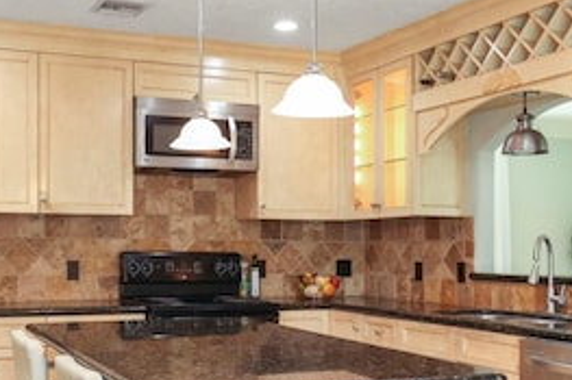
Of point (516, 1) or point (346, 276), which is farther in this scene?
point (346, 276)

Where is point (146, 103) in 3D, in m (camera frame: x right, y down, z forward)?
(-0.80, -0.49, 5.04)

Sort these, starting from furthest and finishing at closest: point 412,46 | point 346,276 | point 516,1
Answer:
1. point 346,276
2. point 412,46
3. point 516,1

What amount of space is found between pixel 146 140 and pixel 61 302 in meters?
1.05

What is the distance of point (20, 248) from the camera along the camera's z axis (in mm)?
4994

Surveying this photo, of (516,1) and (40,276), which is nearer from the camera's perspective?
(516,1)

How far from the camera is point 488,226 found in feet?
16.4

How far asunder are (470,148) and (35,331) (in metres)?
2.74

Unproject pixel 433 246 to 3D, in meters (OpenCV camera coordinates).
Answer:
(0.88, 0.34, 5.28)

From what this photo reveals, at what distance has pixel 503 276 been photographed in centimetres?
466

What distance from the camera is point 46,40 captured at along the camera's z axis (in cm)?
485

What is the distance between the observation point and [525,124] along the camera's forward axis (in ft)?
14.7

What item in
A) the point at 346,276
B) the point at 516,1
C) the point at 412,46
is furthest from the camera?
the point at 346,276

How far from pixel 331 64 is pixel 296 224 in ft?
3.46

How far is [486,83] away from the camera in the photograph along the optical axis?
436cm

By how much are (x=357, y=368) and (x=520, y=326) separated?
147cm

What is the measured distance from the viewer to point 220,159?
205 inches

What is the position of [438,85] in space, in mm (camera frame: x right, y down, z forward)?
(793, -537, 4743)

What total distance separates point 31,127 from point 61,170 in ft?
0.94

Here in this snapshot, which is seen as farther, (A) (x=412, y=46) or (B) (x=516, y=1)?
(A) (x=412, y=46)

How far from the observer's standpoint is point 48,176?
4809 millimetres

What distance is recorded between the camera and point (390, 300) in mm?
5408

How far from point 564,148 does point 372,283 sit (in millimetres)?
1557
